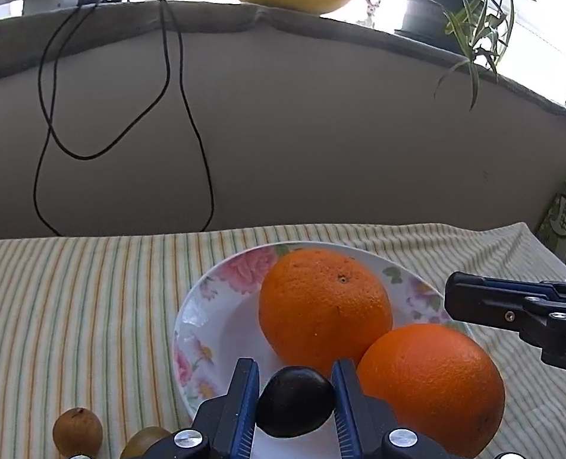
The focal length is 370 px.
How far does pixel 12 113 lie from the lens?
13.76 inches

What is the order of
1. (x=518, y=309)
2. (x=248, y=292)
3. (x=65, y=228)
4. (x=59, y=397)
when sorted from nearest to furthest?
1. (x=518, y=309)
2. (x=59, y=397)
3. (x=248, y=292)
4. (x=65, y=228)

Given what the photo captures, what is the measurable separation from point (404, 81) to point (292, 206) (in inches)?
9.87

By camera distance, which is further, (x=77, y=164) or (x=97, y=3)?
(x=77, y=164)

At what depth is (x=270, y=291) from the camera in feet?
0.607

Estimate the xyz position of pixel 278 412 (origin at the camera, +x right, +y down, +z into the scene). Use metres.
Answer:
(-0.002, 0.052, 0.095)

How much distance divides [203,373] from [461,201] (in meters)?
0.606

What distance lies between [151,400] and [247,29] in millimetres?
395

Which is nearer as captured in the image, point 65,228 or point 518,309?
point 518,309

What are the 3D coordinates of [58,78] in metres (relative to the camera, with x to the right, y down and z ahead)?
(-0.265, -0.188, 0.348)

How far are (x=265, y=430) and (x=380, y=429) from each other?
1.59 inches

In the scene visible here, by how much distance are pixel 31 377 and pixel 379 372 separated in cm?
19.0

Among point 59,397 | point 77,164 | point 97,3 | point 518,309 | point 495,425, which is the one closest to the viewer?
point 495,425

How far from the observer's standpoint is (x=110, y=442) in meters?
0.145

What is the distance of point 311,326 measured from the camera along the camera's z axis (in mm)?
165

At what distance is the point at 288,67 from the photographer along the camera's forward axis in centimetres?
42.8

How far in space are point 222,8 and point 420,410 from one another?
432 millimetres

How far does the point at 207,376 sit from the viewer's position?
0.164m

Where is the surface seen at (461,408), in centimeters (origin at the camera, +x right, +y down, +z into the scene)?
(6.3, 6.1, 10.5)

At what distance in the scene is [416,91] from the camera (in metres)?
0.482

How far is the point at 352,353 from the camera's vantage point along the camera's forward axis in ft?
0.540

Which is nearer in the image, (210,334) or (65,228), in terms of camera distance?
(210,334)

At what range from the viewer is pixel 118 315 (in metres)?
0.215
